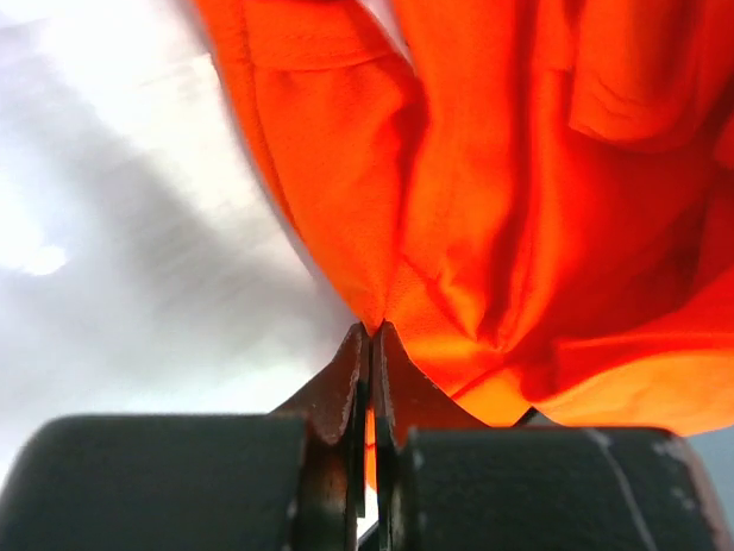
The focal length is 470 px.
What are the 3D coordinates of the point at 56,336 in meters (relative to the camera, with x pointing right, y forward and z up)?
(-0.078, 0.117, -0.015)

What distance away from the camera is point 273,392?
0.497 ft

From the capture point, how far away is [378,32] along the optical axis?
0.430 ft

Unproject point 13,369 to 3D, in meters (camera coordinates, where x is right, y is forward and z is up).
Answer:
(-0.087, 0.115, -0.023)

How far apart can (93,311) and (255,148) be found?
0.058 metres

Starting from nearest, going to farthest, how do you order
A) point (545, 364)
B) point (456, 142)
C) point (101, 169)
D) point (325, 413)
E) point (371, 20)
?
point (325, 413), point (101, 169), point (371, 20), point (456, 142), point (545, 364)

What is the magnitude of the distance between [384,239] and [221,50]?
0.069 meters

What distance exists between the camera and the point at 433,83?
140 mm

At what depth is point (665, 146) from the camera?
0.169 m

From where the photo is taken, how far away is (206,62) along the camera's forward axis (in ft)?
0.363

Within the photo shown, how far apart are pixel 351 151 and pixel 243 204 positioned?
0.035 meters

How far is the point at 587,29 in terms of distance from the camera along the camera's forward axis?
14.8 centimetres

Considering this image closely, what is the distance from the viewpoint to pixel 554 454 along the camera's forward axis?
0.108ft

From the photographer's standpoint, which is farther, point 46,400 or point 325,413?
point 46,400

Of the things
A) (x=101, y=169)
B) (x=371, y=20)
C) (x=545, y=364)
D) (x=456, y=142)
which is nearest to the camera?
(x=101, y=169)

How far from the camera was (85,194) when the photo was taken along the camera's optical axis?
10.9cm

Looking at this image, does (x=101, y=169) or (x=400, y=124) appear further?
(x=400, y=124)

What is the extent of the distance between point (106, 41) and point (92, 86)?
0.033 feet

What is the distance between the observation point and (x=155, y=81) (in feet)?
0.351

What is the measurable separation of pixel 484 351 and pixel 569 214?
0.060 m

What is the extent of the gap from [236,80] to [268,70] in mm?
10

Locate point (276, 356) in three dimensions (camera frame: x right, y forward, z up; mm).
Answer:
(-28, 148, -26)

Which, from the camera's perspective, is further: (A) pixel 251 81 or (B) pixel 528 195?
(B) pixel 528 195
